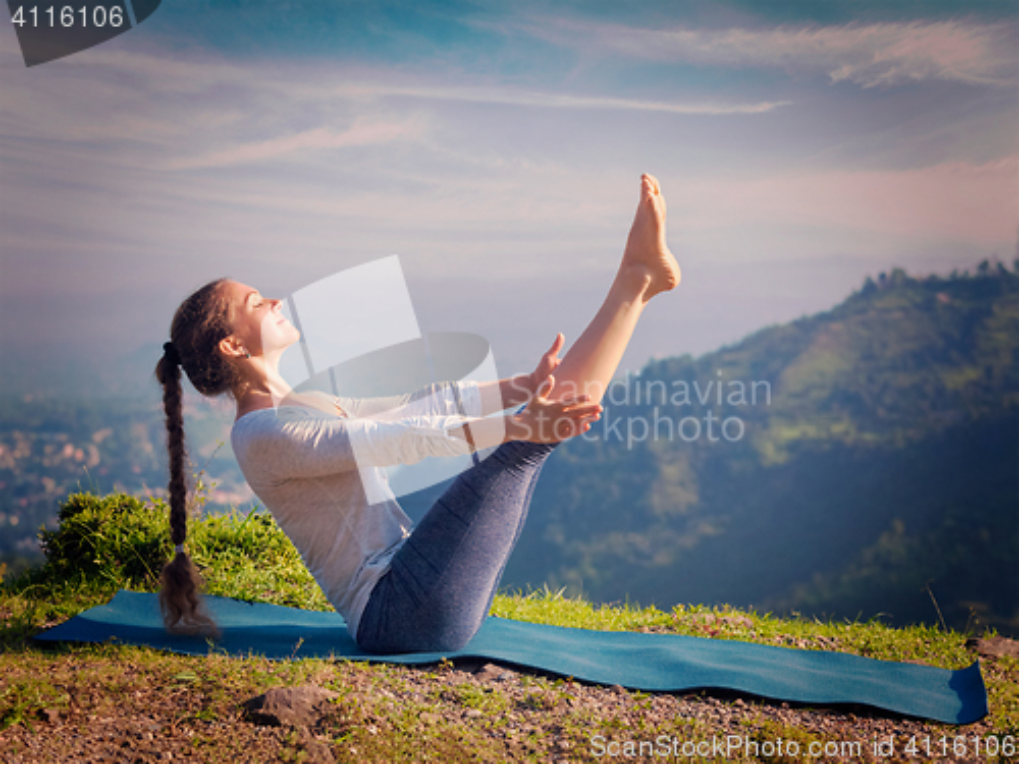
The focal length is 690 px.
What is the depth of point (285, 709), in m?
1.966
